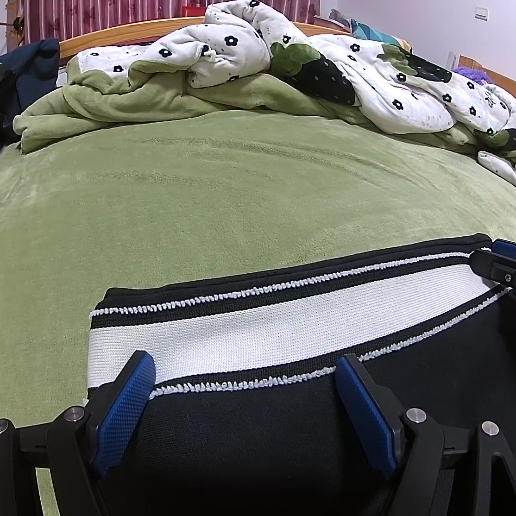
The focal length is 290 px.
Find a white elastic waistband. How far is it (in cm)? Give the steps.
Position in the image: (250, 327)
Opposite edges: (283, 302), (293, 362)
Size in the image = √((293 − 283)² + (362 − 302)²) = 61 px
Actual size ≈ 2.7 cm
Depth = focal length × actual size ÷ size in the image = 290 × 2.7 ÷ 61 = 12.8 cm
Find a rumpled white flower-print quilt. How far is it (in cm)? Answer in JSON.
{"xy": [343, 72], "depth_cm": 47.1}
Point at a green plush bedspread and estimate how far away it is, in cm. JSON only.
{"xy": [204, 192], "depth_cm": 27.5}
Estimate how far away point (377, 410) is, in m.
0.075
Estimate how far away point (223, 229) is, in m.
0.233
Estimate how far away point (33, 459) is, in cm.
5.3
